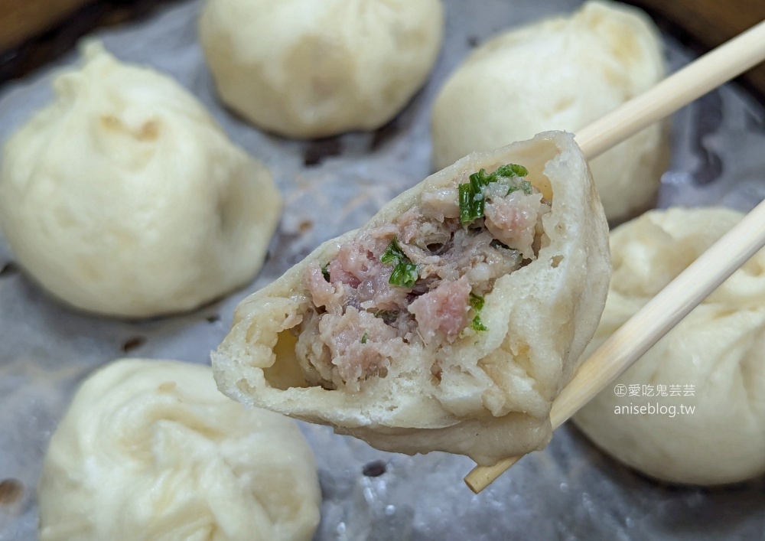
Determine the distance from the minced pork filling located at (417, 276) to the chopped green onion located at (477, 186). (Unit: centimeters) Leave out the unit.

1.6

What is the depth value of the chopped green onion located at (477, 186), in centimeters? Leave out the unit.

14.1

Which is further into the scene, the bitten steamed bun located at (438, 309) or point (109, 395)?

point (109, 395)

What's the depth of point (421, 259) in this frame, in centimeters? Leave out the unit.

14.2

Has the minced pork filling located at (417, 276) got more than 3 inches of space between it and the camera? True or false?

true

